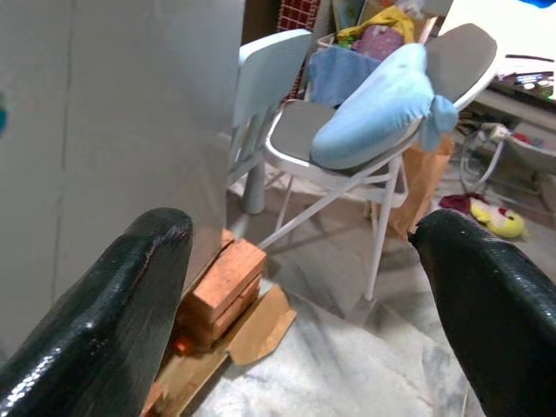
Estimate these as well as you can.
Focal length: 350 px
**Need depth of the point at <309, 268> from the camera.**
43 in

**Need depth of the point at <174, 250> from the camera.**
3 in

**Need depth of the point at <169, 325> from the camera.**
4 in

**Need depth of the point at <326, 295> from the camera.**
41 in

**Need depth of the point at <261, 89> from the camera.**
33 in

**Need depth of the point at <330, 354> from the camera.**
36 in

